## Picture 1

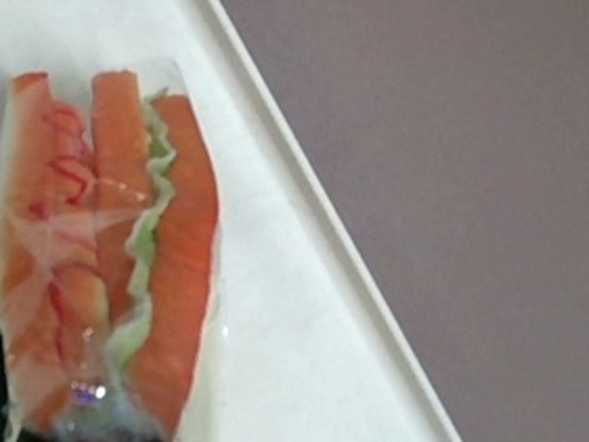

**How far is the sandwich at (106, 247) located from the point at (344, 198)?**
Just about 15.8 cm.

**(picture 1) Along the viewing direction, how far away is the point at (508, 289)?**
The depth is 32.3 cm.

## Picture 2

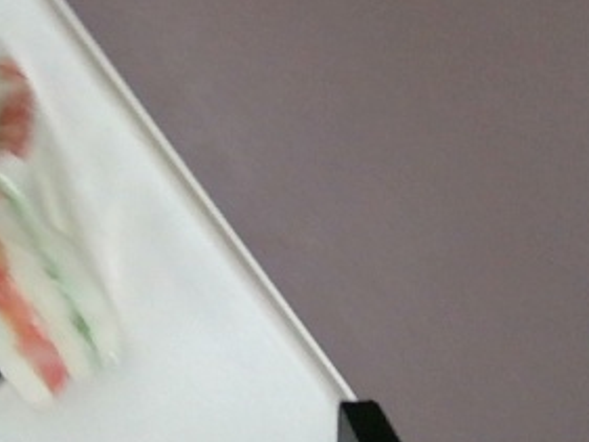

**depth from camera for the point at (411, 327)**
41.2 cm.

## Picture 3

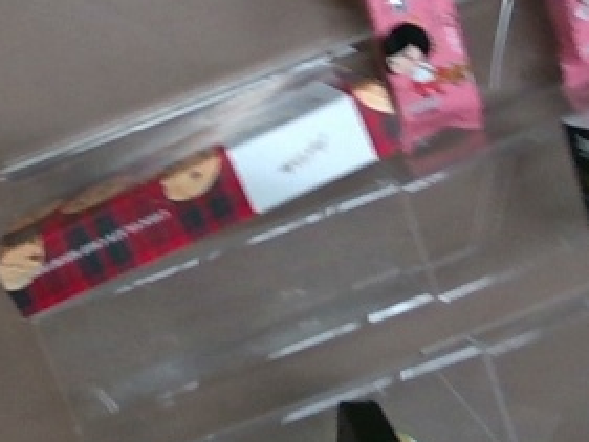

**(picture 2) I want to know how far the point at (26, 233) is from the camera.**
33.5 cm or so.

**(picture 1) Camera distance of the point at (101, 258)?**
Estimated at 14.5 cm.

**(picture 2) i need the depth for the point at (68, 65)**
Looks like 34.4 cm.

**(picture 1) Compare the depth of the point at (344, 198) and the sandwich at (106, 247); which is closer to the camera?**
The sandwich at (106, 247) is in front.

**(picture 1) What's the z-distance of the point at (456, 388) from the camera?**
32.1 cm.

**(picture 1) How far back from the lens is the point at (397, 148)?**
The camera is 30.0 cm from the point at (397, 148).

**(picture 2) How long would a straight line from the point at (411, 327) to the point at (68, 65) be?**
Just about 20.7 cm.

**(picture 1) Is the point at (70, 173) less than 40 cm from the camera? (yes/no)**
Yes.

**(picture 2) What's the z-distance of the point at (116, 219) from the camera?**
Estimated at 35.8 cm.

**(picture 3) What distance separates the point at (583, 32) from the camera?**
About 51.1 cm from the camera.

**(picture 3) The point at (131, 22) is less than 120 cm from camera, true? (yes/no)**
Yes.

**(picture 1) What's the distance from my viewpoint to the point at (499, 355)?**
32.6 cm, roughly.

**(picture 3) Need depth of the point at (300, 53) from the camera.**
Looks like 54.8 cm.

